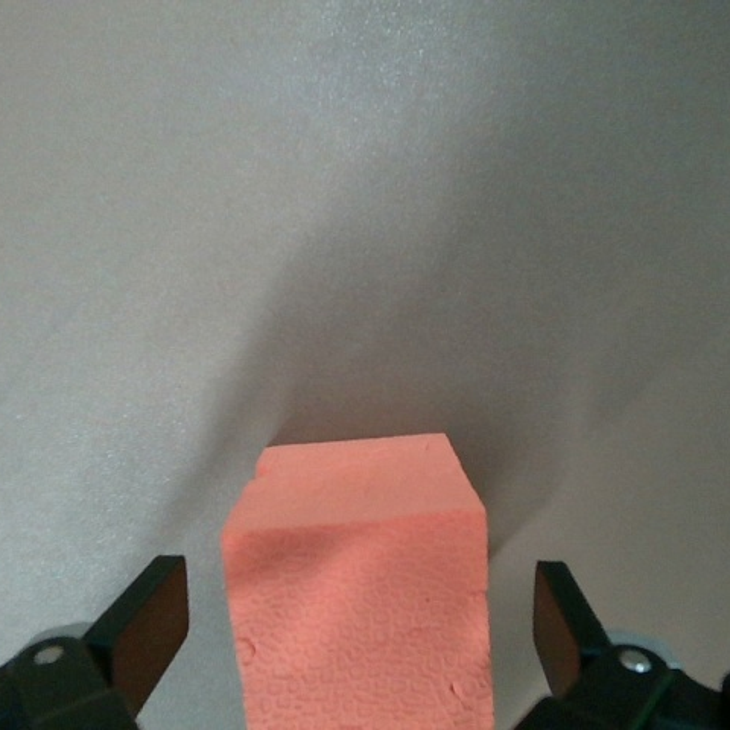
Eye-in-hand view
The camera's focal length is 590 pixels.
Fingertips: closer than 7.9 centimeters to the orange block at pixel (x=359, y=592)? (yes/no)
Yes
